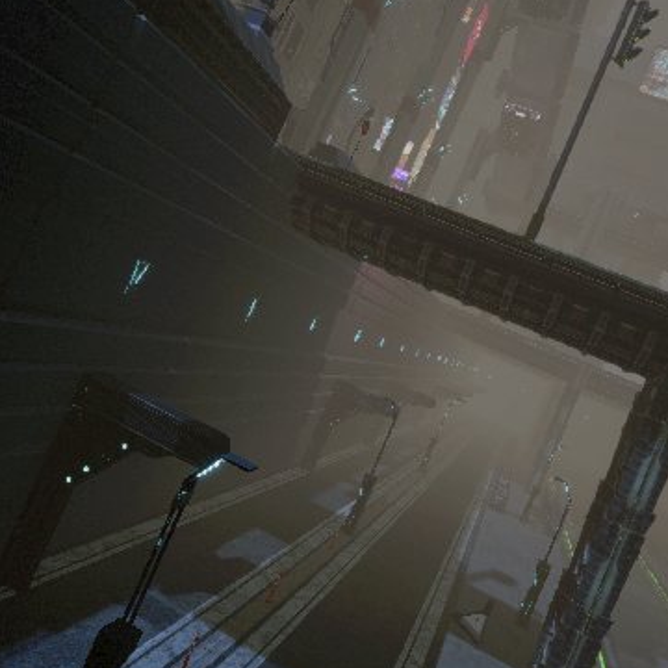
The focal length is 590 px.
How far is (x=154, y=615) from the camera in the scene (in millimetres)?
15158

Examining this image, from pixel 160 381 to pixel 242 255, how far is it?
414 cm

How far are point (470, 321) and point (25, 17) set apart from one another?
44742 mm

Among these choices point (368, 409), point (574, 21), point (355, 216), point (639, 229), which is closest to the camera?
point (355, 216)

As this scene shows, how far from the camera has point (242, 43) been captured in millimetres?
14520

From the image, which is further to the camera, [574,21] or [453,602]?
[574,21]

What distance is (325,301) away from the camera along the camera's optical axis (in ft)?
82.2

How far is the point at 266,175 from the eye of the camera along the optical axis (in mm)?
17338

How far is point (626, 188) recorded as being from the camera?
67268mm

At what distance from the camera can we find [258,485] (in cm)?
2641

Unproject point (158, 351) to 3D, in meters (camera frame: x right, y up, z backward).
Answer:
(-4.38, -0.42, -16.08)

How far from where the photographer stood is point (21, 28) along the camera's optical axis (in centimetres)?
939

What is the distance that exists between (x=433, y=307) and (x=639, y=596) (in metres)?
24.2

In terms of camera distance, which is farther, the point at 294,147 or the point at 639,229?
the point at 639,229

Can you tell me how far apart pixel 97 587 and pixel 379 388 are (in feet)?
87.6

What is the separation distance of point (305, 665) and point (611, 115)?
251 feet

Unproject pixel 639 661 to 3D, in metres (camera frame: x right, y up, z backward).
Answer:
(14.10, -15.04, -26.38)

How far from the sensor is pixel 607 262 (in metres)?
67.1

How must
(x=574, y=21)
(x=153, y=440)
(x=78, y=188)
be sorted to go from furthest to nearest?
1. (x=574, y=21)
2. (x=153, y=440)
3. (x=78, y=188)

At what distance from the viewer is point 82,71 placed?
10.6m

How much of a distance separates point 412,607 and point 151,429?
12185 mm

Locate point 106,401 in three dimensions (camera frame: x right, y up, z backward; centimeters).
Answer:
(-479, -143, -1373)

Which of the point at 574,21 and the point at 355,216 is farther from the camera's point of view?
the point at 574,21
